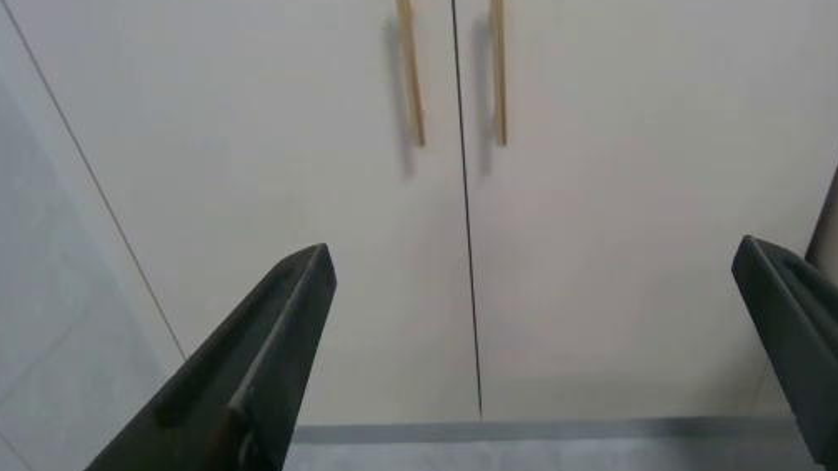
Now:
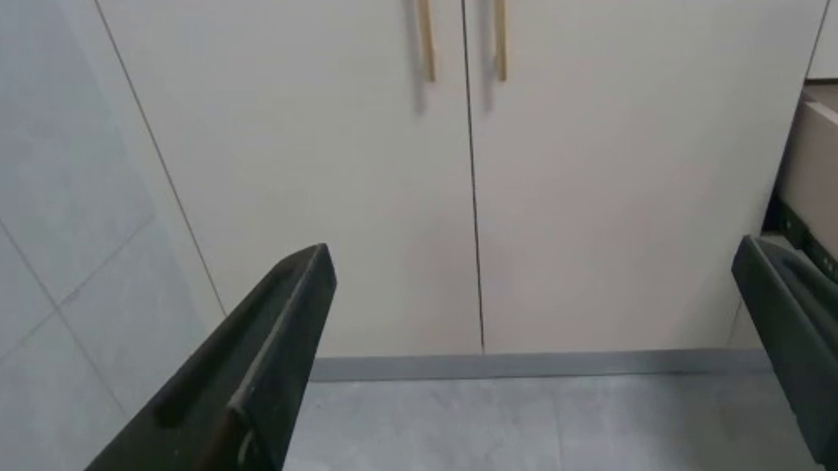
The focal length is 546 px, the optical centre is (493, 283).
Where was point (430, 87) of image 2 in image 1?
[419, 149]
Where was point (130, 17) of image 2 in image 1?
[68, 73]
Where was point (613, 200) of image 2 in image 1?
[627, 266]
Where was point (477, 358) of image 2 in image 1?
[474, 425]
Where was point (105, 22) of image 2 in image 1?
[39, 78]
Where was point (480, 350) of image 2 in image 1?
[477, 416]
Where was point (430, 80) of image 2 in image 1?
[419, 143]
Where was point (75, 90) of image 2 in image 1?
[5, 158]
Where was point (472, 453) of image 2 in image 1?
out of view
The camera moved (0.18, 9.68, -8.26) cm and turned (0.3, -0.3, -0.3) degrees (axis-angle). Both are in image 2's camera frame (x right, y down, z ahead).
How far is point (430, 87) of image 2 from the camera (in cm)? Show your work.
Match in image 1: (419, 149)
Lens distortion: small
With the camera's turn undone = (419, 149) rotated by (-0.3, 0.3, 0.3) degrees = (423, 152)
Disparity in y = 152 − 87 = 65 px
Pixels from centre = 152 − 283 = -131 px
Depth = (focal length × move down − pixels from centre × move ahead) / disparity = (546 × 9.68 − (-131) × (-8.26)) / 65 = (5285.28 − 1082.06) / 65 = 4203.22 / 65 = 64.7 cm
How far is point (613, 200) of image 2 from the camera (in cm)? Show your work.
Match in image 1: (627, 266)
Lens distortion: small
With the camera's turn undone = (627, 266) rotated by (-0.3, 0.3, 0.3) degrees = (630, 270)
Disparity in y = 270 − 200 = 70 px
Pixels from centre = 270 − 283 = -13 px
Depth = (focal length × move down − pixels from centre × move ahead) / disparity = (546 × 9.68 − (-13) × (-8.26)) / 70 = (5285.28 − 107.38) / 70 = 5177.9 / 70 = 74.0 cm
